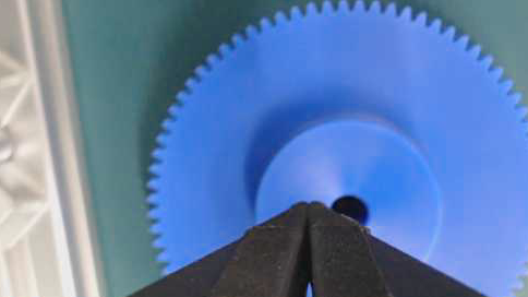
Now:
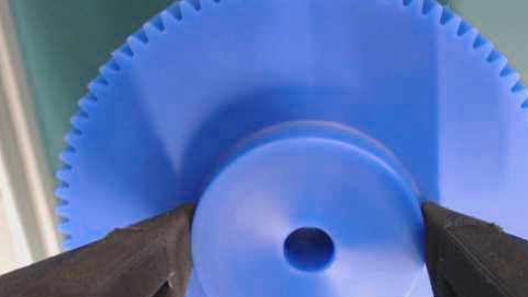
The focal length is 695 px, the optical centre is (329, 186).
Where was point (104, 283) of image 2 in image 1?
on the gripper
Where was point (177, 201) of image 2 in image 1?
moved
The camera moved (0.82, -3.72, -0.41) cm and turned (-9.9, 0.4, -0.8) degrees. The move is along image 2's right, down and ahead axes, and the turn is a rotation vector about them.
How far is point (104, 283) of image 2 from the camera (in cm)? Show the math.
Same point in image 1: it moves with the camera, so can't triangulate
Estimated depth: about 11.2 cm
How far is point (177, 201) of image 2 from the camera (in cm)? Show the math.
Same point in image 1: it moved, so can't triangulate
Estimated depth: about 17.2 cm
